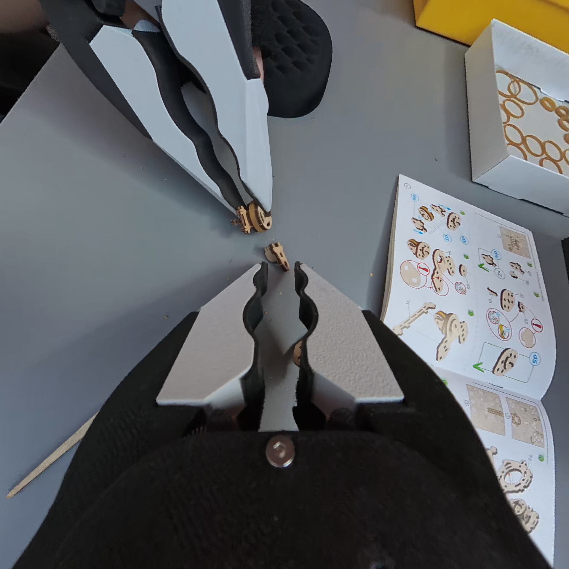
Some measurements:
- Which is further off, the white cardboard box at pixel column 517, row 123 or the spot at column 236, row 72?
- The white cardboard box at pixel column 517, row 123
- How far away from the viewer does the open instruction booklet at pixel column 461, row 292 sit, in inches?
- ~7.1 in
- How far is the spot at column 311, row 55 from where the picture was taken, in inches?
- ~7.9 in
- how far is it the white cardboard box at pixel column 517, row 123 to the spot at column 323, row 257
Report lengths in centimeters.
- ~30.0 cm
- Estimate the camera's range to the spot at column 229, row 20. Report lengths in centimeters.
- ~9.2 cm
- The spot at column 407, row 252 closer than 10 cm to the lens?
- No
